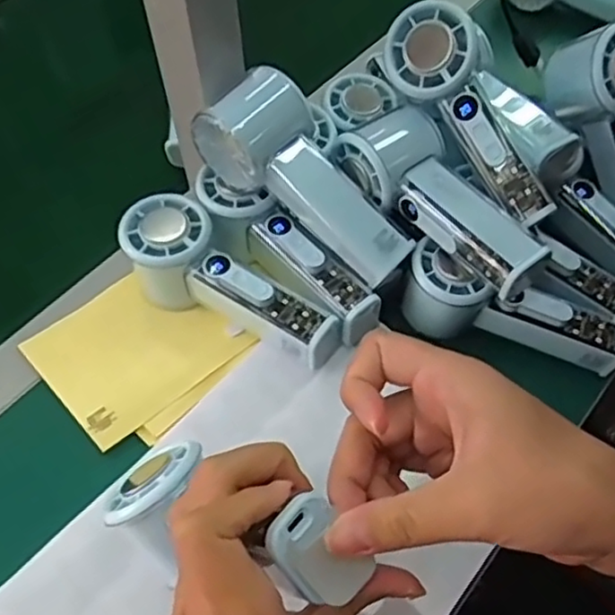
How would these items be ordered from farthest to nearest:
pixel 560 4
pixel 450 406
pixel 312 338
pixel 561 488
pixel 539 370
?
1. pixel 560 4
2. pixel 539 370
3. pixel 312 338
4. pixel 450 406
5. pixel 561 488

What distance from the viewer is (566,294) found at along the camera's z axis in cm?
43.3

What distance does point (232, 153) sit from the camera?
1.359 ft

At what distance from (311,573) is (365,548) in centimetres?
2.2

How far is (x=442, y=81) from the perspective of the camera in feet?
1.34

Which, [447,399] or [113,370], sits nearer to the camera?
[447,399]

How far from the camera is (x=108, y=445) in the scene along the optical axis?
0.41m

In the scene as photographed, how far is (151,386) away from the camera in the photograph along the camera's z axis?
1.426 ft

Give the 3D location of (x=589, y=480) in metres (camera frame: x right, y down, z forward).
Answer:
(0.097, 0.060, 0.214)

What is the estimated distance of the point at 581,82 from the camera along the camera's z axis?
1.454 ft

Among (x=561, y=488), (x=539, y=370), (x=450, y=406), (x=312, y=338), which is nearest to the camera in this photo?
(x=561, y=488)

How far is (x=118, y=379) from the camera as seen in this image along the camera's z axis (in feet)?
1.44

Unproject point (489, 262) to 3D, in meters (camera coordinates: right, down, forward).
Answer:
(0.111, -0.027, 0.392)

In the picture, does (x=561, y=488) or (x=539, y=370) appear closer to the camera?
(x=561, y=488)

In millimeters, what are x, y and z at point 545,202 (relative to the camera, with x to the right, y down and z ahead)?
(151, -66, 407)

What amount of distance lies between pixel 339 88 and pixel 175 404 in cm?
26.2

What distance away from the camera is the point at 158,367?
0.44m

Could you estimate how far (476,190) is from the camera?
1.375ft

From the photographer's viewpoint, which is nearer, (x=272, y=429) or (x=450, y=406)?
(x=450, y=406)

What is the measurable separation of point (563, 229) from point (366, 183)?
16.9 centimetres

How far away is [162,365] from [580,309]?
28.4cm

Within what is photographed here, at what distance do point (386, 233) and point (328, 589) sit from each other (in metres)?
0.24

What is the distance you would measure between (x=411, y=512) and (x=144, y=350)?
0.27 metres
